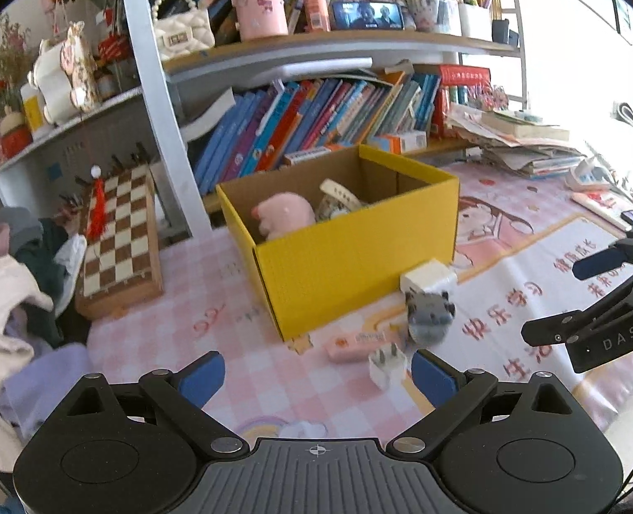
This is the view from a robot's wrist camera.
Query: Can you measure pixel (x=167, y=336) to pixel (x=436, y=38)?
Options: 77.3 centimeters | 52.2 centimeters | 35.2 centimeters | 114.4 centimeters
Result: 77.3 centimeters
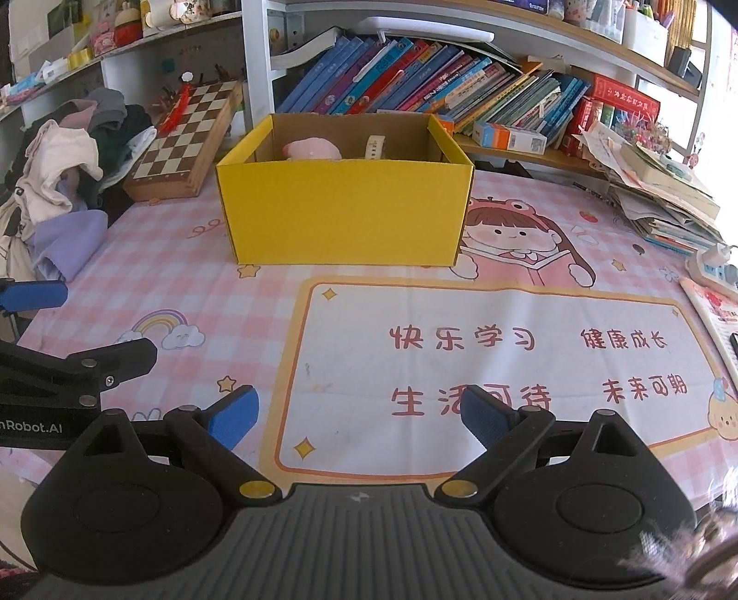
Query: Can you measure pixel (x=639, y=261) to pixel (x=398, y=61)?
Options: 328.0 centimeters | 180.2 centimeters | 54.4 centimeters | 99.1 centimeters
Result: 54.4 centimeters
